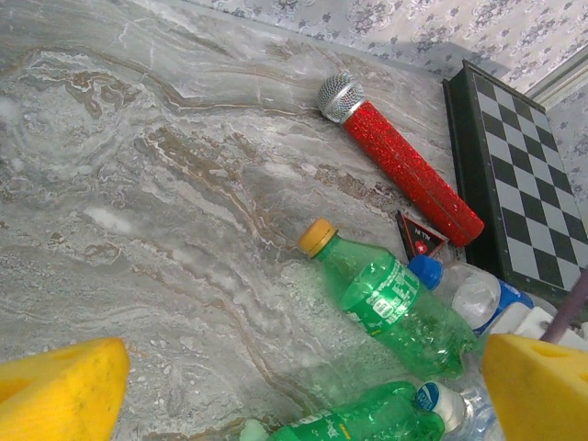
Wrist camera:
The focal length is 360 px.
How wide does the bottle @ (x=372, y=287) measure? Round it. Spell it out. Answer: five centimetres
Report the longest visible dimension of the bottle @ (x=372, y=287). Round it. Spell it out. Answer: sixteen centimetres
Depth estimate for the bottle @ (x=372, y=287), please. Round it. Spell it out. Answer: twenty-six centimetres
